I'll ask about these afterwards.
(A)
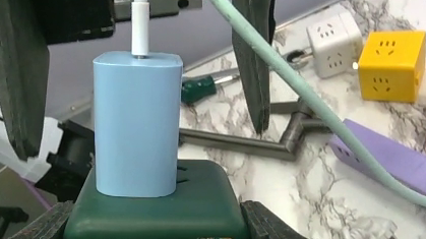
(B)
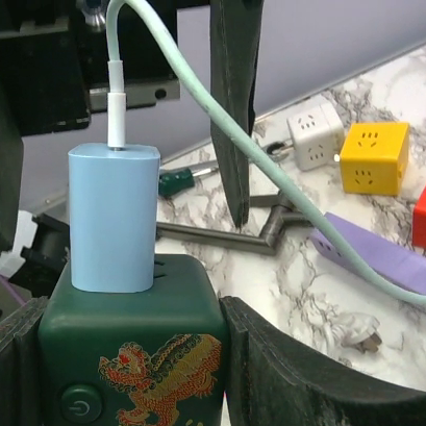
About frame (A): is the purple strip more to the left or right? right
